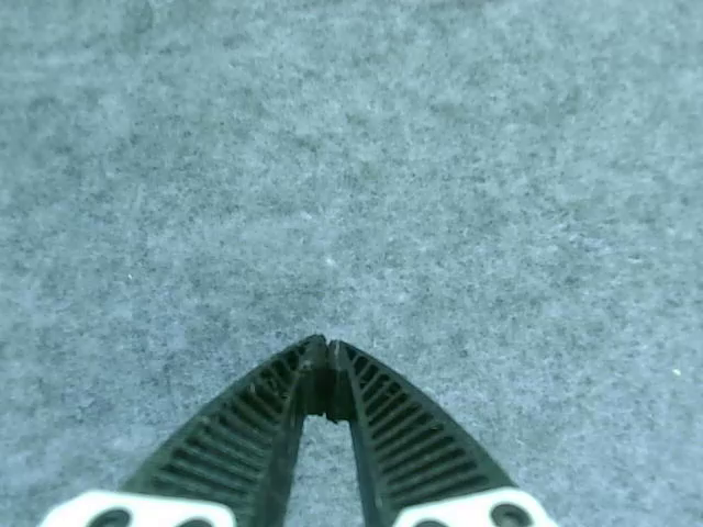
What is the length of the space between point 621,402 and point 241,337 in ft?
0.361

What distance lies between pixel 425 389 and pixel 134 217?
101 millimetres

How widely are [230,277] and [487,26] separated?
0.113 metres

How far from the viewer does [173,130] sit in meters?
0.155

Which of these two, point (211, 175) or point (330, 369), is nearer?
point (330, 369)

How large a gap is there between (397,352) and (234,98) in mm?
94

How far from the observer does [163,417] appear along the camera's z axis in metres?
0.142

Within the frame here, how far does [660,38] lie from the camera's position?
6.17 inches

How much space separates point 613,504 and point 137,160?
0.171m

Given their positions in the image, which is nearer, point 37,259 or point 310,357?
point 310,357

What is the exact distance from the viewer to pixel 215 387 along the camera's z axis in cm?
14.3

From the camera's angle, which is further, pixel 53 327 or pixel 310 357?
pixel 53 327

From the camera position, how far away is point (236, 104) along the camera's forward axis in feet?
0.512

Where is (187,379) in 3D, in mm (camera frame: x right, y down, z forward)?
(-51, 33, 143)

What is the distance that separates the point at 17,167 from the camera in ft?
0.509

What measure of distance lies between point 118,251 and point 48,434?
55 mm

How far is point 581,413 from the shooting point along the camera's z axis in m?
0.140

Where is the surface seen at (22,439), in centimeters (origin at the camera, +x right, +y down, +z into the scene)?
(-9.8, 5.0, 14.2)

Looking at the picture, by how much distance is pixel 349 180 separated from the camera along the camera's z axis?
15.1cm

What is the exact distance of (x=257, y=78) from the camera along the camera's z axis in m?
0.158

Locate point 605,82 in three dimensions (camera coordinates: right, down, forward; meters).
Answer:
(0.075, -0.057, 0.155)
